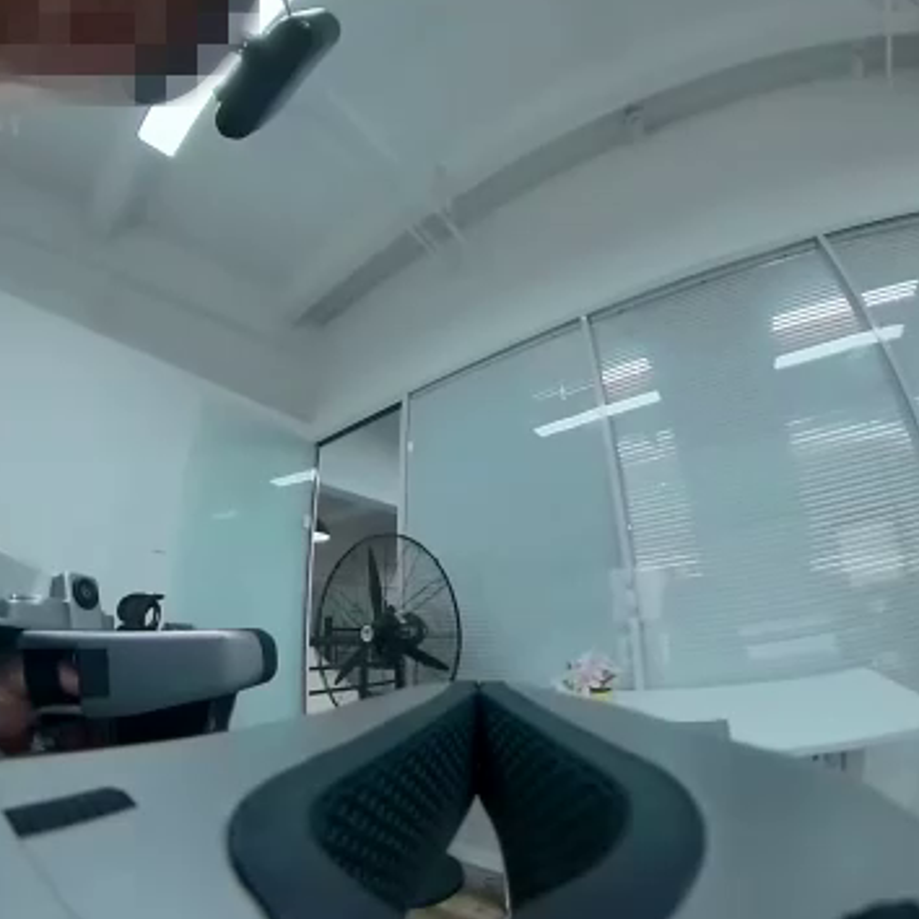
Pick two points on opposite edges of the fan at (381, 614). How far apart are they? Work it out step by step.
Actual size ≈ 63.4 cm
Edges: (314, 630), (453, 598)
Size in pixels = √((453 - 314)² + (630 - 598)²) = 143 px
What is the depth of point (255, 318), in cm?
250.9
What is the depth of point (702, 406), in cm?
130.5
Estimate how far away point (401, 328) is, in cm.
241.8
